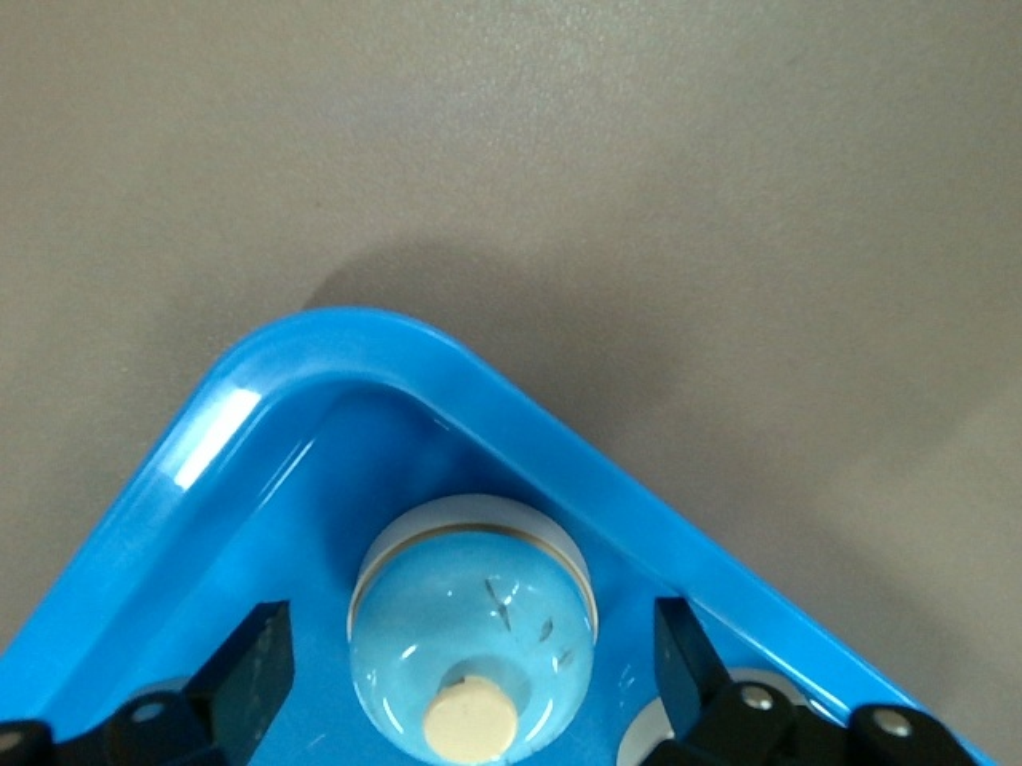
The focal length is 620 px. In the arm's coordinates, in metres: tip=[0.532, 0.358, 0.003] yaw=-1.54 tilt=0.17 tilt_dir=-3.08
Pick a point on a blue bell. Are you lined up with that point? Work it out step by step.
Blue bell: at (471, 642)
Where the gripper would land: (474, 610)
Gap right in the picture ≈ 0.002 m
Gap up in the picture ≈ 0.020 m (measured in the arm's xy plane; from this camera angle, the point appears below the landing spot)
Picture right, in the arm's axes = (cos(yaw), sin(yaw)) = (cos(-1.54), sin(-1.54)) = (0.031, -1.000)
Picture up, in the arm's axes = (-sin(yaw), cos(yaw)) = (1.000, 0.031)
Move = gap right · picture right + gap up · picture up = 0.002 · (0.031, -1.000) + 0.020 · (1.000, 0.031) = (0.020, -0.001) m
New position = tip + move = (0.532, 0.358) + (0.020, -0.001) = (0.552, 0.357) m
Length of the move = √(0.020² + (-0.001)²) = 0.02002 m
Lined up (within 0.02 m)? 0.02002 ≥ 0.02, so no
